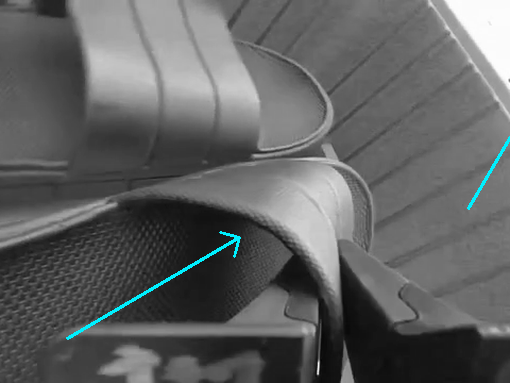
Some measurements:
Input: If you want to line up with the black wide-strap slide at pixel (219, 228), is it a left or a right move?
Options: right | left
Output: left
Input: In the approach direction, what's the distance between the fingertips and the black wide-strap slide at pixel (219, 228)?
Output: 12 millimeters
